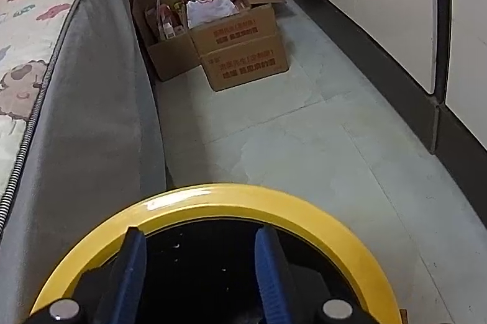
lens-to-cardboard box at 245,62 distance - 1259 mm
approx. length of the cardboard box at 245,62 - 278 mm
